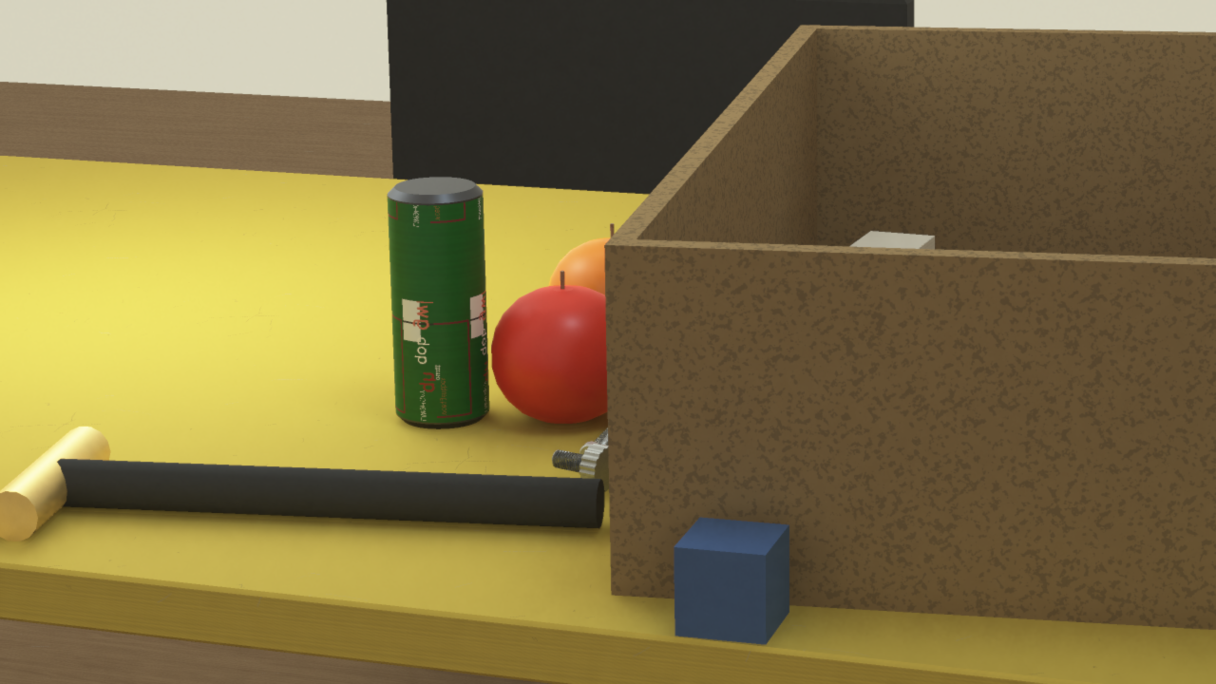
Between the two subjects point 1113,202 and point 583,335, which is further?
point 1113,202

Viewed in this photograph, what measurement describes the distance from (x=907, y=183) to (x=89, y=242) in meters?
0.590

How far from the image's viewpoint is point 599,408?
166.3 centimetres

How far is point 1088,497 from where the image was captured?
4.451ft

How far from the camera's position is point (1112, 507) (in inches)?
53.37

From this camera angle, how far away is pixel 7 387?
5.826ft

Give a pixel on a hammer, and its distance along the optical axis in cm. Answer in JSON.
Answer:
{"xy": [285, 491], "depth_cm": 152.3}

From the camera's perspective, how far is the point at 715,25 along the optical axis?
3113mm

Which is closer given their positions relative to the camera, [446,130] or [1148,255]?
[1148,255]

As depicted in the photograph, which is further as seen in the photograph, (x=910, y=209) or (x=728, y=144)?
(x=910, y=209)

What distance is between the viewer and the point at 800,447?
1.379m

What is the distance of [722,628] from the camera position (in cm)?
135.8

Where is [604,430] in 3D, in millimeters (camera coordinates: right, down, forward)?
(-2, 49, 1670)

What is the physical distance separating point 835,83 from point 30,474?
0.640m

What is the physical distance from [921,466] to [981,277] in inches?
3.68

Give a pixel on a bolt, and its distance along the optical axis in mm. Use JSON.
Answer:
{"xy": [585, 463], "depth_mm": 1560}

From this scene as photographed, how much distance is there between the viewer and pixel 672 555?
1407 millimetres

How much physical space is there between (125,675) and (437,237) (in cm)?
182.1

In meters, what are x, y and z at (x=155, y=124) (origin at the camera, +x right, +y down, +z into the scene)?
(-0.959, -0.460, 6.372)
